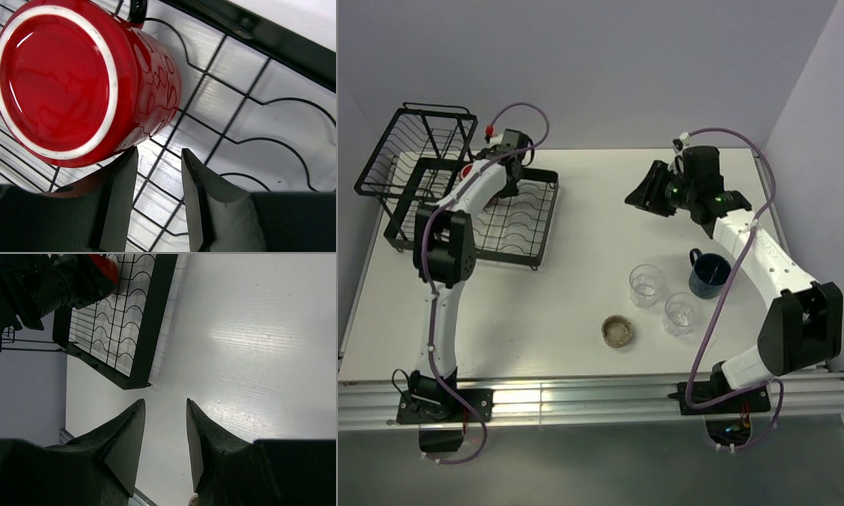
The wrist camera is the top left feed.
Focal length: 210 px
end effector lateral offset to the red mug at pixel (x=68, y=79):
Left 1.6 in.
